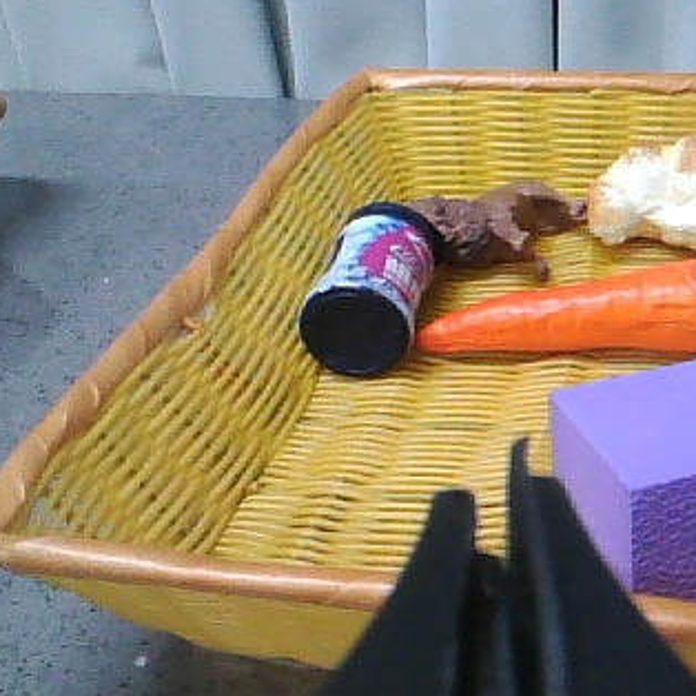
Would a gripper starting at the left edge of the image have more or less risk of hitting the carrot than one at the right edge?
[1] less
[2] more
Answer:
[1]
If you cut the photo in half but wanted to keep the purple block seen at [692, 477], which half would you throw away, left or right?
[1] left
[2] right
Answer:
[1]
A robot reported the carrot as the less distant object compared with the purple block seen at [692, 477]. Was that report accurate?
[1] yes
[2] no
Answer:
[2]
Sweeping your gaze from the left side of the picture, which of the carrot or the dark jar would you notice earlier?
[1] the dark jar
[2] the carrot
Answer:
[1]
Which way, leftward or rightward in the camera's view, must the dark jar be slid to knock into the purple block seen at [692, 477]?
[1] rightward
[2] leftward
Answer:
[1]
